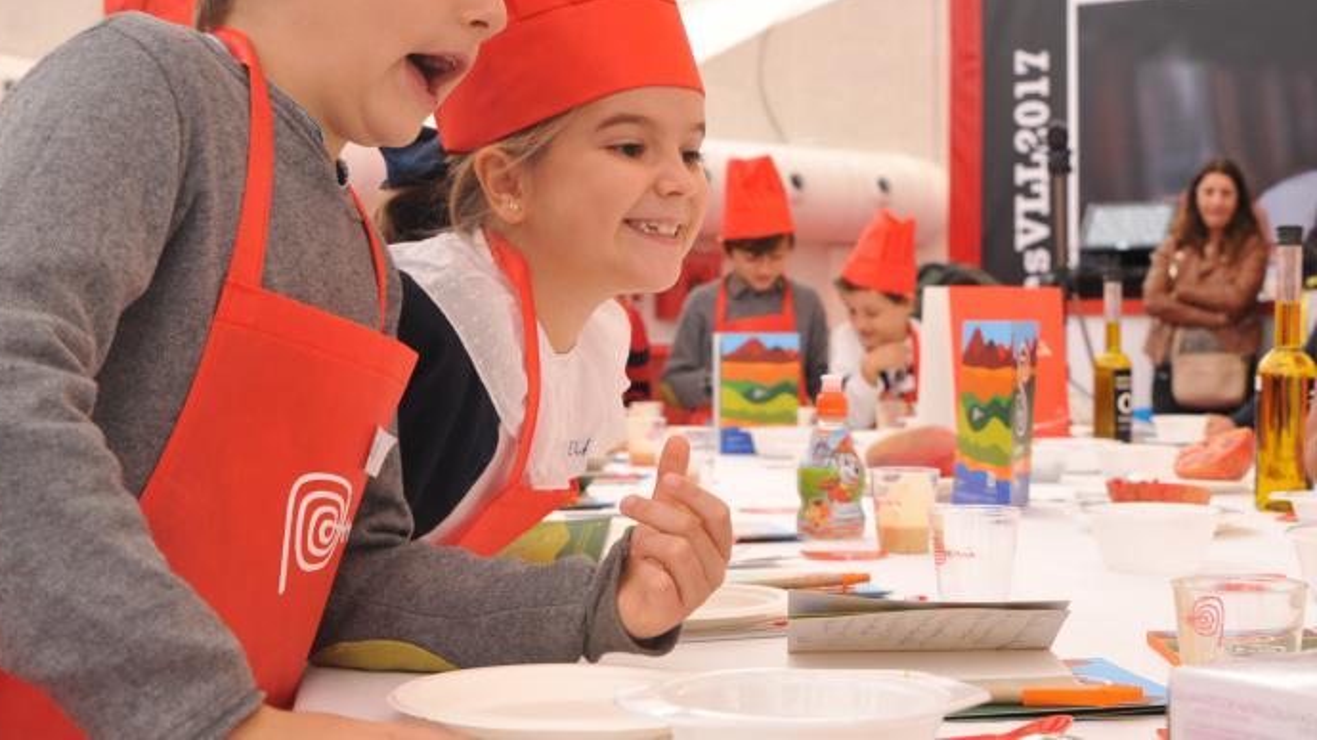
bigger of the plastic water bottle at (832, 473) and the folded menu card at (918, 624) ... The folded menu card.
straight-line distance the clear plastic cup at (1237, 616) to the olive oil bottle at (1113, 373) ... 194 cm.
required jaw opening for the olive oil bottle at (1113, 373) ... 5 cm.
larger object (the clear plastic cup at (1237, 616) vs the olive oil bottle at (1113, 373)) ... The olive oil bottle.
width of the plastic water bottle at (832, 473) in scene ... 7 cm.
